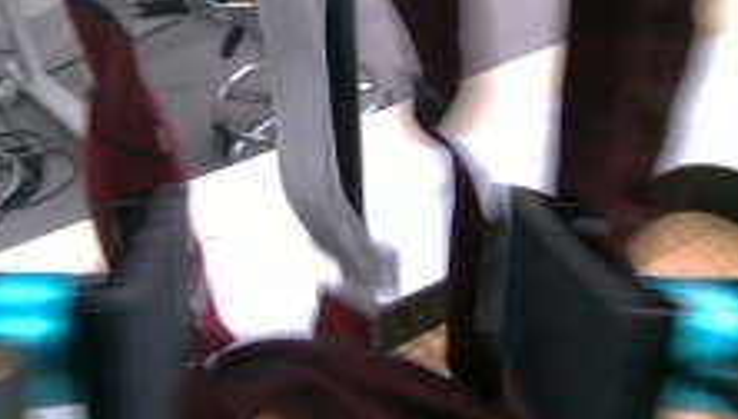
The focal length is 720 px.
> the depth at point (x=154, y=217)?
9.0 cm from the camera.
> Point (x=254, y=94) is less than 87 cm from camera, true?
no
> If you measured from the camera, would point (x=167, y=91) or point (x=334, y=221) be closer?
point (x=334, y=221)
